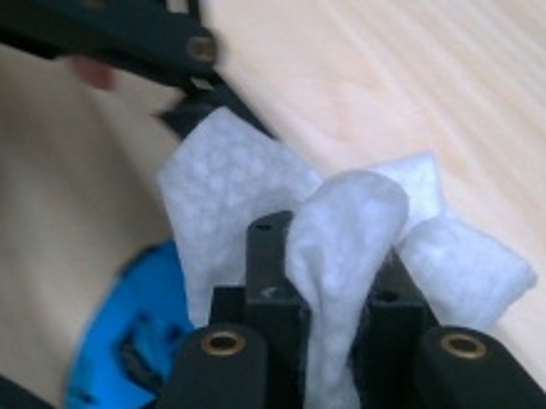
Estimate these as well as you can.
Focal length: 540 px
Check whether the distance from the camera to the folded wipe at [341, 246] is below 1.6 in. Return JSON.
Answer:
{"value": false}
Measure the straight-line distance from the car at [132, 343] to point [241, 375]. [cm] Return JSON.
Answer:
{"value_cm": 5.9}
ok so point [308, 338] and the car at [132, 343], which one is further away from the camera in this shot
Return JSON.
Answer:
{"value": "car at [132, 343]"}
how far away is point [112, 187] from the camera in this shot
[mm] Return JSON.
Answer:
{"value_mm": 154}
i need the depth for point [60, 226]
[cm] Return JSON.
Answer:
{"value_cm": 14.8}
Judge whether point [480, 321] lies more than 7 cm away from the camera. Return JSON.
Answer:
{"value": true}
